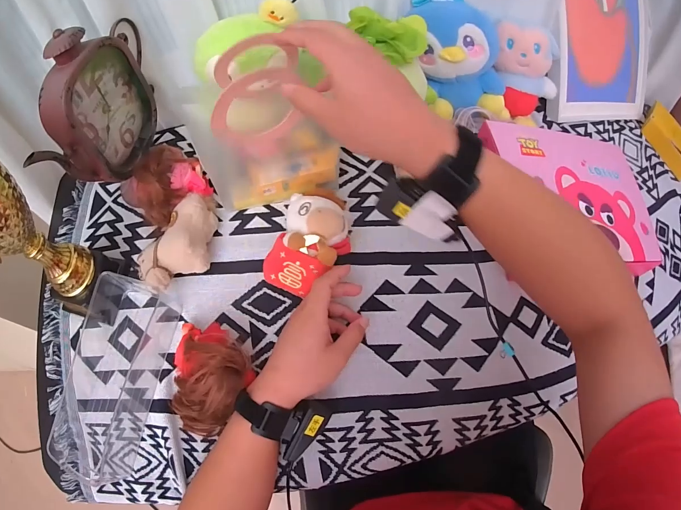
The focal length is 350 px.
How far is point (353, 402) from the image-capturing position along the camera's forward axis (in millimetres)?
383

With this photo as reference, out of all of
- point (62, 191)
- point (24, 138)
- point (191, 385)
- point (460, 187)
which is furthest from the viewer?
point (62, 191)

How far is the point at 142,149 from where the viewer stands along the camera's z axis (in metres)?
0.431

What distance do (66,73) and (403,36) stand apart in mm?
390

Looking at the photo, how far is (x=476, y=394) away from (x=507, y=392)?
0.154ft

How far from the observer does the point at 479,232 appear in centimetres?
26.2

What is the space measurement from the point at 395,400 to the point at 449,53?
47.5 centimetres

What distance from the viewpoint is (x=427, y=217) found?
270 millimetres

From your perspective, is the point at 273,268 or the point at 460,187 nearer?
the point at 460,187

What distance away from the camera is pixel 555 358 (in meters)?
0.404

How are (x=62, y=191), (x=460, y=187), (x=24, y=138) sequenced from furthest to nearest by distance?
1. (x=62, y=191)
2. (x=24, y=138)
3. (x=460, y=187)

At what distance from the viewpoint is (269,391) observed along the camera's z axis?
31.6 cm

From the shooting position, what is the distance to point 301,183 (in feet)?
1.501

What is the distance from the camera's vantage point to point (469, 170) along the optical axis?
22.9cm

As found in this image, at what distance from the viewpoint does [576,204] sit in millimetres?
430

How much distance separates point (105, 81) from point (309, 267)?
35.6cm

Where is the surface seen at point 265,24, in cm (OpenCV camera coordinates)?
(-8.0, -28.5, 35.5)

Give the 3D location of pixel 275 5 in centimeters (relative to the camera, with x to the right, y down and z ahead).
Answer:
(-6.5, -30.4, 34.0)

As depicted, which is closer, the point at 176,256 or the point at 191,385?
the point at 191,385

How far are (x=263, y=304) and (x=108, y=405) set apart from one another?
0.257 m

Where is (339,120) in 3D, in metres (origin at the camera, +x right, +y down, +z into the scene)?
(0.002, -0.098, 0.243)

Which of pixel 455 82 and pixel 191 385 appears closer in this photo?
pixel 191 385

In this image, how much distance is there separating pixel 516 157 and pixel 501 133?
45 millimetres
